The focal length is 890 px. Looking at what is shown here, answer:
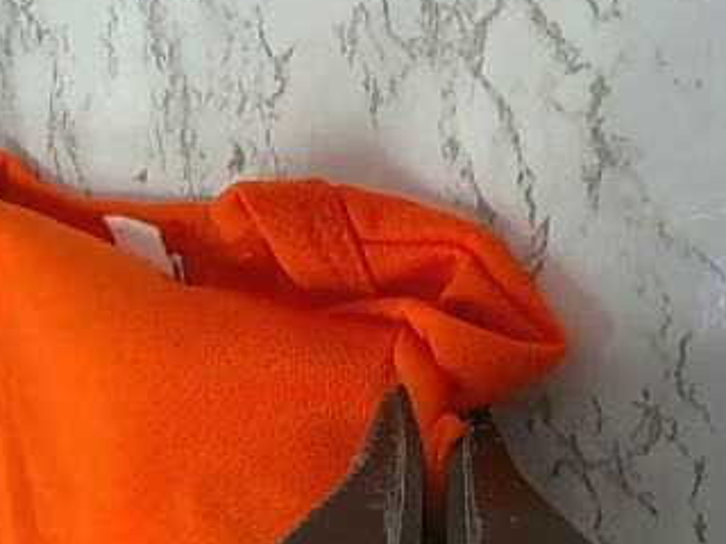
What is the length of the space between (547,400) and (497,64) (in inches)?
2.13

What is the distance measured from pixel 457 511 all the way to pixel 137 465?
10.7cm

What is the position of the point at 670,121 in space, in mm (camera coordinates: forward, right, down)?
(120, 43, -21)

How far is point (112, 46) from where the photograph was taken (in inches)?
8.61

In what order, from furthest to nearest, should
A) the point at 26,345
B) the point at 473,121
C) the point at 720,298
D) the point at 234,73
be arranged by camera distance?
1. the point at 26,345
2. the point at 234,73
3. the point at 473,121
4. the point at 720,298

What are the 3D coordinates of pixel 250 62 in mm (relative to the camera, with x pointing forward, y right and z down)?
(183, -22, -42)

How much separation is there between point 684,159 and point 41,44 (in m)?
0.183

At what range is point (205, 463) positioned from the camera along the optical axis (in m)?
0.175

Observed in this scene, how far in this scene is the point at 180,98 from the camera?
0.202 metres

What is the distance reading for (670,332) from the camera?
0.406ft

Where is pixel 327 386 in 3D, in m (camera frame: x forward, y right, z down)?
(0.157, -0.006, 0.020)

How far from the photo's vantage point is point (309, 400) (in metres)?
0.159

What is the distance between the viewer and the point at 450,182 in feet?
0.490

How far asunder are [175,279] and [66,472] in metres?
0.056

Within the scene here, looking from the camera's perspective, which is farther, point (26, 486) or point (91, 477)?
point (26, 486)

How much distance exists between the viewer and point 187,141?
0.202 metres

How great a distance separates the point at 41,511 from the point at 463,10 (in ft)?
0.559

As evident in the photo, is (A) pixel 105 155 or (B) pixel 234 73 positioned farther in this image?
(A) pixel 105 155

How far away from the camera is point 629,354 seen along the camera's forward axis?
0.422 ft

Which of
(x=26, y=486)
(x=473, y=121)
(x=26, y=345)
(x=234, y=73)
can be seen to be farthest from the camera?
(x=26, y=486)

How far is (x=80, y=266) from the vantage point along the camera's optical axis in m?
0.201

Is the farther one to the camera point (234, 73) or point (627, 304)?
point (234, 73)
